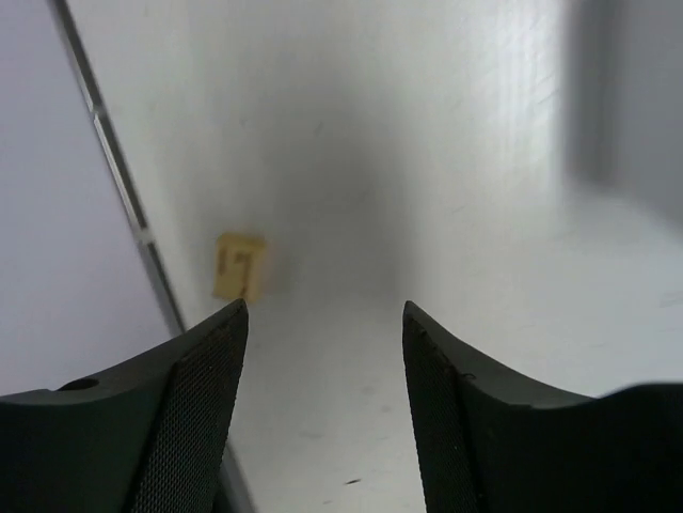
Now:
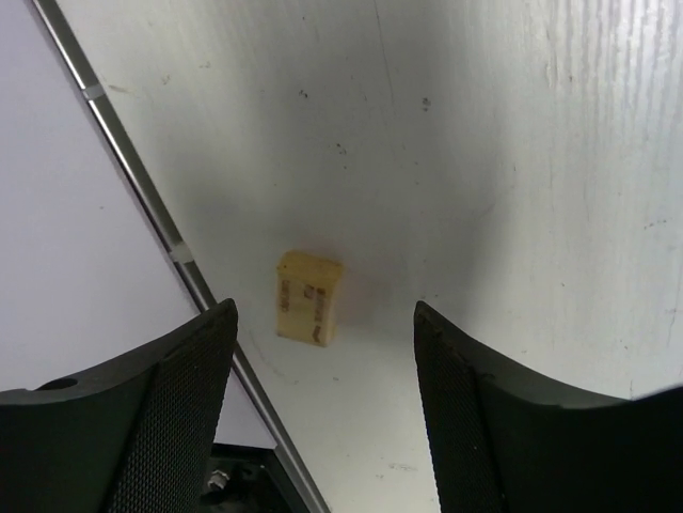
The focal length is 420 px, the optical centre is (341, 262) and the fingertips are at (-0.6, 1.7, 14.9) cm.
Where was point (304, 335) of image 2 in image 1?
[234, 294]
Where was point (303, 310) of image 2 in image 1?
[234, 273]
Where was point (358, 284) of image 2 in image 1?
[275, 257]
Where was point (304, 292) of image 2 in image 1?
[235, 258]
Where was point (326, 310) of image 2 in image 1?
[250, 272]
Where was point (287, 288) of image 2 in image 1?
[223, 255]
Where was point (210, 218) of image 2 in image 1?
[171, 208]
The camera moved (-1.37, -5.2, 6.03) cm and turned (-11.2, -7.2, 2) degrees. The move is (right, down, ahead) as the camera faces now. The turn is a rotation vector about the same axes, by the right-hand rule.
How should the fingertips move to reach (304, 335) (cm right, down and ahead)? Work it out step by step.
Same point in image 1: (234, 294)
Lens distortion: small
Corrected for the turn = (234, 294) rotated by (11.2, 7.2, -2) degrees = (288, 214)
Disparity in y = 214 - 335 = -121 px
Pixels from centre = 214 - 262 = -48 px
Depth = (focal length * move down - pixels from centre * move ahead) / disparity = (420 * (-5.2) - (-48) * 6.03) / (-121) = (-2184 - (-289.44)) / (-121) = -1894.56 / (-121) = 15.7 cm
Right of the camera = (x - centre x) * depth / focal length = (304 - 341) * 15.7 / 420 = -1.4 cm
Down from the camera = (y - centre y) * depth / focal length = (335 - 262) * 15.7 / 420 = 2.7 cm
Offset = (right, down, depth) - fingertips = (-1.4, 2.7, 15.7) - (-0.6, 1.7, 14.9) = (-0.8, 1.0, 0.8) cm
Between the fingers? maybe
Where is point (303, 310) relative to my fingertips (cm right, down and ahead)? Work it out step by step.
Same point in image 1: (234, 273)
Lens distortion: small
Corrected for the turn = (234, 273) rotated by (11.2, 7.2, -2) degrees = (287, 194)
Disparity in y = 194 - 310 = -116 px
Pixels from centre = 194 - 262 = -68 px
Depth = (focal length * move down - pixels from centre * move ahead) / disparity = (420 * (-5.2) - (-68) * 6.03) / (-116) = (-2184 - (-410.04)) / (-116) = -1773.96 / (-116) = 15.3 cm
Right of the camera = (x - centre x) * depth / focal length = (303 - 341) * 15.3 / 420 = -1.4 cm
Down from the camera = (y - centre y) * depth / focal length = (310 - 262) * 15.3 / 420 = 1.7 cm
Offset = (right, down, depth) - fingertips = (-1.4, 1.7, 15.3) - (-0.6, 1.7, 14.9) = (-0.8, 0.0, 0.4) cm
Between the fingers? yes
